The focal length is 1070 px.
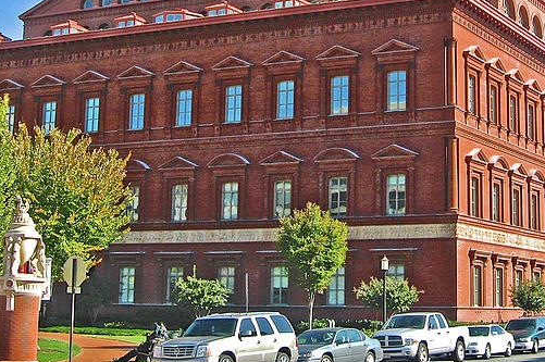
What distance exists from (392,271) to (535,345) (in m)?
8.72

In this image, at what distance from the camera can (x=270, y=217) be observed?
189 ft

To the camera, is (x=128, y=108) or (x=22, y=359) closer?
(x=22, y=359)

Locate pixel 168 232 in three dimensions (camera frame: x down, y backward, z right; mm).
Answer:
(2854, -61006, -5843)

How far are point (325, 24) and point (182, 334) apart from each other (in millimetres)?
29634

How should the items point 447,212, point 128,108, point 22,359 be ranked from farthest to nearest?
point 128,108 > point 447,212 > point 22,359

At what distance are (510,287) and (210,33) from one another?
22.0 metres

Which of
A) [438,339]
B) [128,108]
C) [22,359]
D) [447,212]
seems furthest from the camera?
[128,108]

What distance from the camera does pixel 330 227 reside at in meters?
52.9

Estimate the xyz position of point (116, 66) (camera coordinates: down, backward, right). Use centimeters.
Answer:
(-680, -6421, -923)

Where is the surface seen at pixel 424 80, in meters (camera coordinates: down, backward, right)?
(-5.08, -53.99, 7.74)

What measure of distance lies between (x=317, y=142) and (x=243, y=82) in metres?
6.02

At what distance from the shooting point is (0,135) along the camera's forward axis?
39843mm

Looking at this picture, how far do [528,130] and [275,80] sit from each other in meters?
15.9

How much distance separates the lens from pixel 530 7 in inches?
2771

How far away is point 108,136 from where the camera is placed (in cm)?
6399

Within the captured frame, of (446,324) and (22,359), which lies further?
(446,324)

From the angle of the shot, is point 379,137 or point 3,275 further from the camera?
point 379,137

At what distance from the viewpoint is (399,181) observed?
54383mm

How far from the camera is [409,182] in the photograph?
5398 centimetres

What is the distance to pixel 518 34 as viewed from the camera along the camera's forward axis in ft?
200

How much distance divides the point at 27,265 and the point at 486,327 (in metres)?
20.8

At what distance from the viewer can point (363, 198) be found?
55212 millimetres
